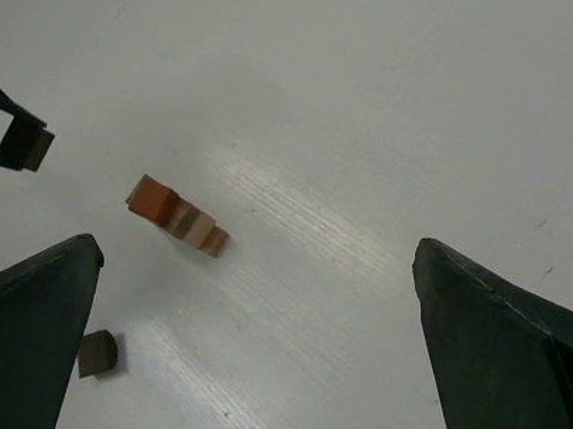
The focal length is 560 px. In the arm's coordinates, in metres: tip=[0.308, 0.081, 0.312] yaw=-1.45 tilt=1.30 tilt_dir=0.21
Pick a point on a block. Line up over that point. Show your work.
Block: at (98, 356)
Spot straight below the gripper: (399, 360)
Gap right in the picture ~ -0.251 m
Gap up in the picture ~ 0.008 m
Picture right, in the arm's axes = (cos(yaw), sin(yaw)) = (cos(-1.45), sin(-1.45)) = (0.121, -0.993)
Picture up, in the arm's axes = (-sin(yaw), cos(yaw)) = (0.993, 0.121)
Move = gap right * picture right + gap up * picture up = -0.251 * (0.121, -0.993) + 0.008 * (0.993, 0.121) = (-0.022, 0.250) m
New position = tip + move = (0.308, 0.081) + (-0.022, 0.250) = (0.286, 0.331) m
Distance to move = sqrt((-0.022)**2 + 0.250**2) = 0.251 m
Lined up before moving (within 0.02 m)? 0.251 >= 0.02, so no
